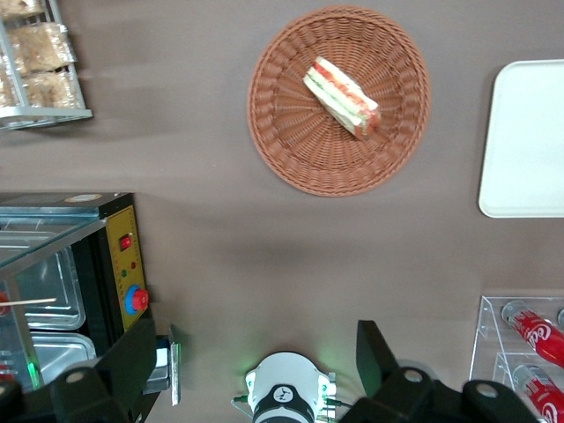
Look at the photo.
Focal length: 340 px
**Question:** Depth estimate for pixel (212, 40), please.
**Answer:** 0.590m

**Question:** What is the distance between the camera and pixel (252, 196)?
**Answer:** 0.663m

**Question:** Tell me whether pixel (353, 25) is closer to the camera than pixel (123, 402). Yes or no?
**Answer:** No

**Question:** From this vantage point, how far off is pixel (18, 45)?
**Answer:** 0.549m

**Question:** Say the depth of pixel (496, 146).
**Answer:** 0.600m

